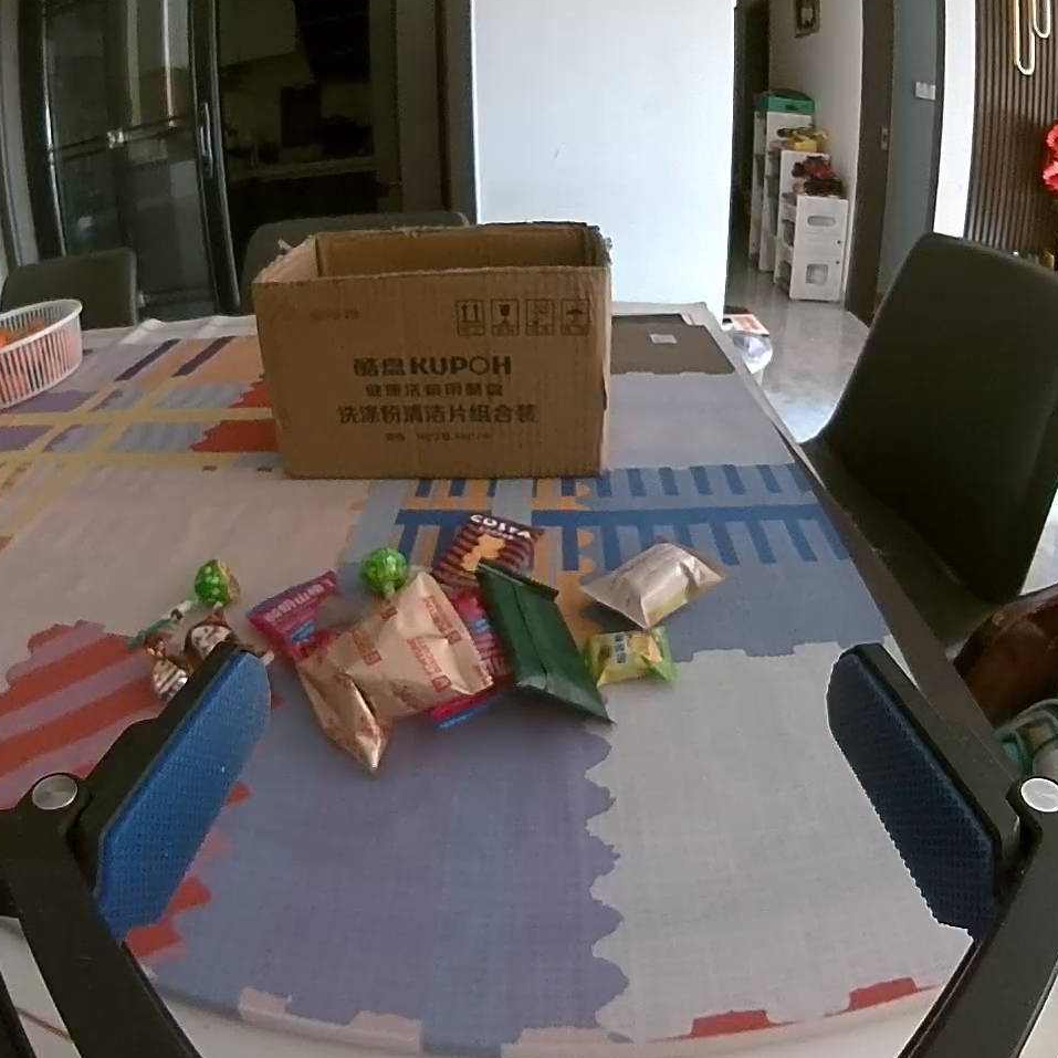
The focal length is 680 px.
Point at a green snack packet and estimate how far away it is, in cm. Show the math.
Location: (616, 652)
Edges: (585, 663), (670, 652)
Span in pixels = √((670 - 585)² + (663 - 652)²) = 86 px
Physical span ≈ 3.9 cm
Distance = focal length × physical span / span in pixels = 680 × 3.9 / 86 = 30.8 cm
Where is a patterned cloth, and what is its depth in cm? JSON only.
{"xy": [536, 882], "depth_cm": 20.9}
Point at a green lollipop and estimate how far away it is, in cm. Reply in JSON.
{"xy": [383, 568], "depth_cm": 34.6}
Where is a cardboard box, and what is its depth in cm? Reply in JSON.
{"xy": [419, 348], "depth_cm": 41.6}
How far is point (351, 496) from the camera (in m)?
0.448
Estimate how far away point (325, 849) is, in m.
0.217
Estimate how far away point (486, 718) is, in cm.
28.2
